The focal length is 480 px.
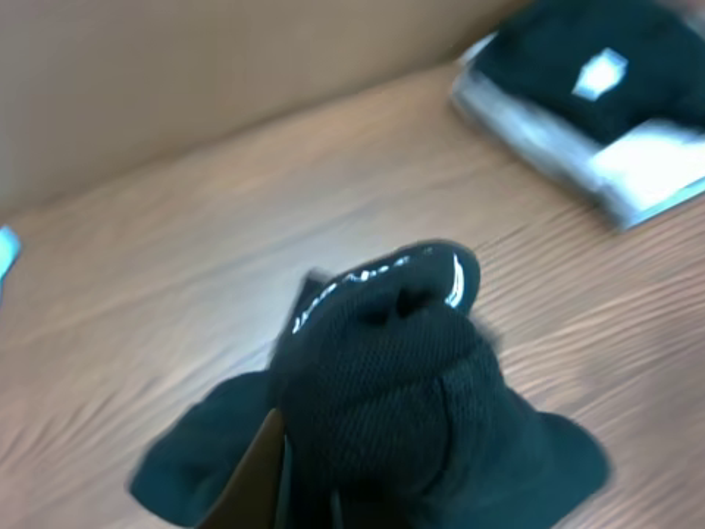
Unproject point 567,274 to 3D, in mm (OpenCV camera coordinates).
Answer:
(246, 11, 569)

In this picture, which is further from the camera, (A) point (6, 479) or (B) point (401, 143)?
(B) point (401, 143)

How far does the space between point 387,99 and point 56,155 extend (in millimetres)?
408

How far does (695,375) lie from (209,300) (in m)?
0.53

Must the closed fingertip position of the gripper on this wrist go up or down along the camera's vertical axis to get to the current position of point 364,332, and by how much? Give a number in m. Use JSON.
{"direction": "up", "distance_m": 0.020}

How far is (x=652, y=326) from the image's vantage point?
554 mm

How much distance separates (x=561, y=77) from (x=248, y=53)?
1.093 ft

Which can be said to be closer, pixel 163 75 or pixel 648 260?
pixel 163 75

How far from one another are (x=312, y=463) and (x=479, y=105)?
1.945 feet

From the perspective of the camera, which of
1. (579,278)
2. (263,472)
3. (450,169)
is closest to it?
(263,472)

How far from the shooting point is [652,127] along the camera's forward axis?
52.6cm

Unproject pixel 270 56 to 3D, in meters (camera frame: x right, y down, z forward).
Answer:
(-0.089, -0.225, 0.510)

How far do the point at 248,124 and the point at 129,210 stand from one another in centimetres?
18.3

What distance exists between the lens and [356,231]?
0.57m

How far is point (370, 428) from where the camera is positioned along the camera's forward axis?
0.267ft

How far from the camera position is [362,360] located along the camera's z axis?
0.291 feet

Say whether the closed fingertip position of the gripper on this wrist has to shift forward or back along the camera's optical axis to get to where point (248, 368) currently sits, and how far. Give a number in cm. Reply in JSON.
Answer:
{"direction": "forward", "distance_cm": 40.3}

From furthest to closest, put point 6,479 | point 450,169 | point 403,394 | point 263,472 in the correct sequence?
point 450,169, point 6,479, point 403,394, point 263,472

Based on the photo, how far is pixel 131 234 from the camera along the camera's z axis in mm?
541

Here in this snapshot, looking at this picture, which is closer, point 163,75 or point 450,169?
point 163,75

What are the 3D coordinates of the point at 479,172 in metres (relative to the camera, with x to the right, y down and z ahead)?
(0.157, -0.114, 0.610)

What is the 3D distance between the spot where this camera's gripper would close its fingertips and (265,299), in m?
0.44

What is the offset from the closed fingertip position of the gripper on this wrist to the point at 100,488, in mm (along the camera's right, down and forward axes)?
(-237, 185, 347)

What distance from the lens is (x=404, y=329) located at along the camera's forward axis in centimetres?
9.5

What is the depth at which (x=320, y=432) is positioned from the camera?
80 mm

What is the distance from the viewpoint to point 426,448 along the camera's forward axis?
8.6cm

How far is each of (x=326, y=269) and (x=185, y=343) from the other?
175 mm
